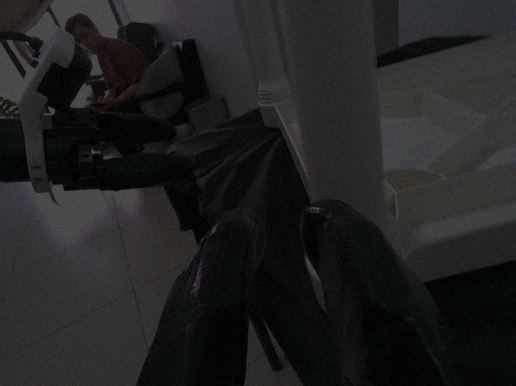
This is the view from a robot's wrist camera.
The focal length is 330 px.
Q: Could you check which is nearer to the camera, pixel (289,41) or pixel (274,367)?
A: When pixel (289,41) and pixel (274,367) are compared by distance to the camera, the closer is pixel (289,41).
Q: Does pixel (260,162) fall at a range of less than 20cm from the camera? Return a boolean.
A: false
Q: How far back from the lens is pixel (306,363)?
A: The distance between the lens and pixel (306,363) is 20cm.
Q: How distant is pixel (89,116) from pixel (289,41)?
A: The real-world distance between pixel (289,41) and pixel (89,116) is approximately 19cm.
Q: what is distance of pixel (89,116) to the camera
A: The distance from the camera to pixel (89,116) comes out to 26cm.
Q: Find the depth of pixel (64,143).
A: From the viewpoint of this photo, pixel (64,143) is 24cm away.
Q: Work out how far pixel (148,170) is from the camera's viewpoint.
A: Measured from the camera, pixel (148,170) is 27cm away.
